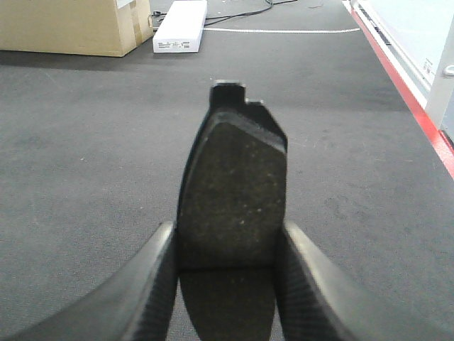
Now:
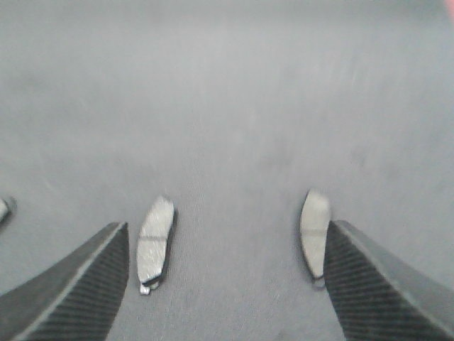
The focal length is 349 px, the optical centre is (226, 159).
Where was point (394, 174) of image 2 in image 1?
[364, 217]
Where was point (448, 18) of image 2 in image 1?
[403, 106]
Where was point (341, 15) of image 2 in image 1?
[312, 103]
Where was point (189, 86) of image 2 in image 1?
[180, 147]
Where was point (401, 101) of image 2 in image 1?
[367, 163]
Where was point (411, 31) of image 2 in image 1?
[371, 115]
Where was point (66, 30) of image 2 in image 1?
[74, 106]
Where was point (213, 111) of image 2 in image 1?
hidden
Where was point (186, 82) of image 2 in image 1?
[177, 144]
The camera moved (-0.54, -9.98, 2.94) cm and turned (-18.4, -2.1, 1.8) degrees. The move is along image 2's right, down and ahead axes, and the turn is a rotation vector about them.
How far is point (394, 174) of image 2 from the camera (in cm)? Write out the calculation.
In image 1: (364, 217)
Lens distortion: small
With the camera's turn undone = (364, 217) rotated by (18.4, 2.1, -1.8) degrees = (379, 99)
Shift in y = 99 - 174 = -75 px
Pixels from centre = 99 - 159 = -60 px
Depth = (focal length · move down - pixels from centre · move ahead) / shift = (349 · (-9.98) - (-60) · 2.94) / (-75) = (-3483.02 - (-176.4)) / (-75) = -3306.62 / (-75) = 44.1 cm
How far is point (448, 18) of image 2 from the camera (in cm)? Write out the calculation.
In image 1: (403, 106)
Lens distortion: small
With the camera's turn undone = (403, 106) rotated by (18.4, 2.1, -1.8) degrees = (437, -29)
Shift in y = -29 - 18 = -47 px
Pixels from centre = -29 - 159 = -188 px
Depth = (focal length · move down - pixels from centre · move ahead) / shift = (349 · (-9.98) - (-188) · 2.94) / (-47) = (-3483.02 - (-552.72)) / (-47) = -2930.3 / (-47) = 62.3 cm
